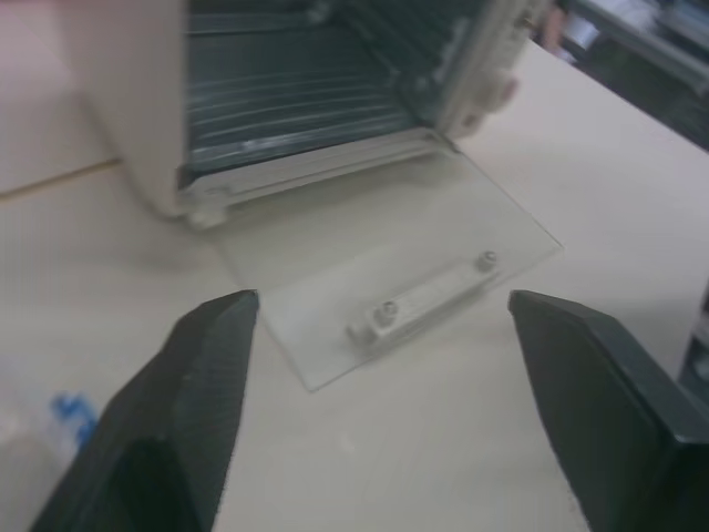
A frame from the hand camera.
Operator: The point at (499, 267) vs the point at (366, 391): is the first one farther from the camera? Reply YES or NO.
Robot: YES.
Operator: Which is nearer in depth, the point at (407, 339) or the point at (315, 402)?
Robot: The point at (315, 402).
Operator: What distance separates the point at (383, 330) from the camera?
Robot: 26.2 centimetres.
Operator: Measure how far the point at (383, 330) and the point at (366, 391) are from each other.
Robot: 3.7 centimetres.
Operator: Which of the point at (579, 371) and the point at (392, 135) is at the greater distance from the camera?
Robot: The point at (392, 135).
Operator: how far is it the point at (315, 402) to the point at (392, 135)
Robot: 22.2 centimetres.
